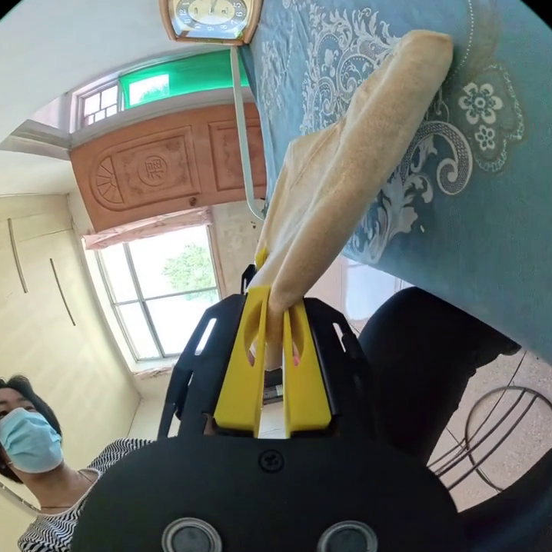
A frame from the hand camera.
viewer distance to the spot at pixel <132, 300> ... 400.4 cm.
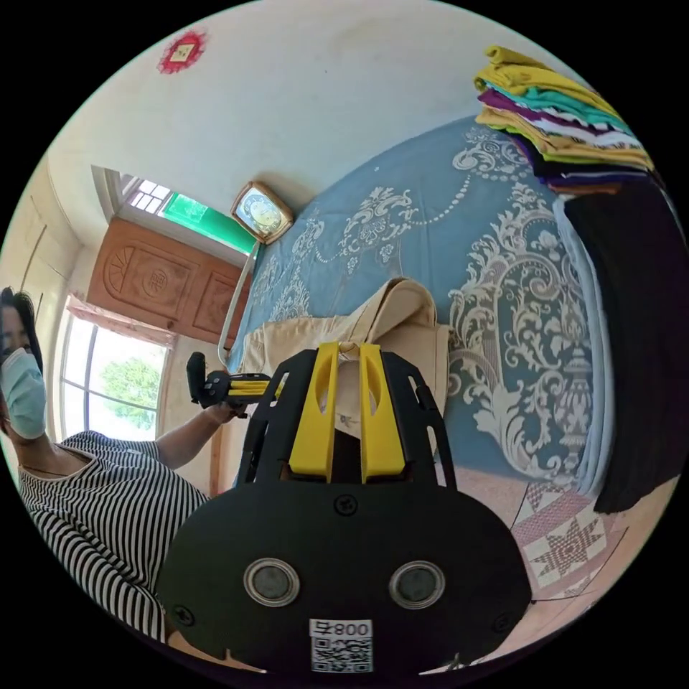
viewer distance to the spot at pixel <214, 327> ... 284.0 cm.
